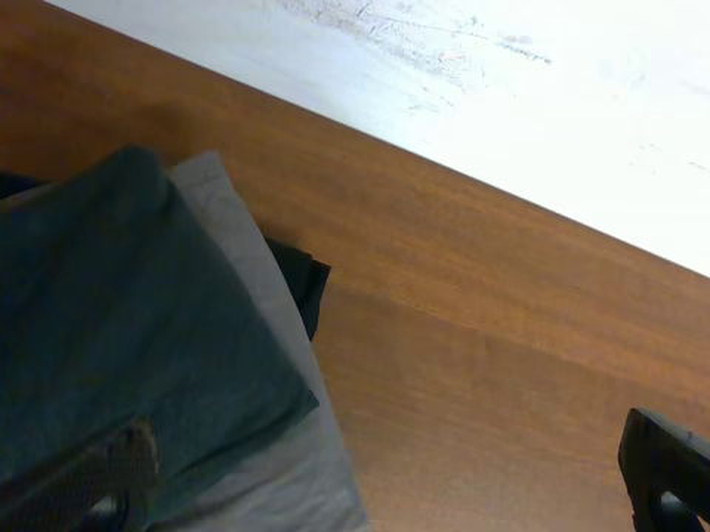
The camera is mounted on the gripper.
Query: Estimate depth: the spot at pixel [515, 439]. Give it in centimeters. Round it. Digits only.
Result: 43
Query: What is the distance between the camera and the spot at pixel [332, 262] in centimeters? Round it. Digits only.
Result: 43
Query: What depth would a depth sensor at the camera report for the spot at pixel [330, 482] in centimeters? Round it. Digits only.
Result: 31
